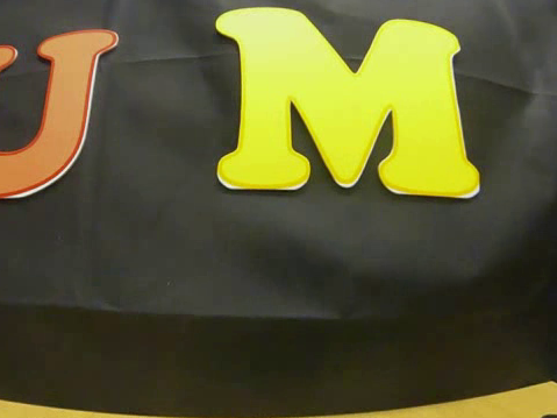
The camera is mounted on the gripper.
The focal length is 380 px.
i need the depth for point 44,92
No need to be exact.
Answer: 43 centimeters
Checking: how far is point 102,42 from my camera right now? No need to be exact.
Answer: 46 centimeters
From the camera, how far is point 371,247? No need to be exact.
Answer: 44 centimeters
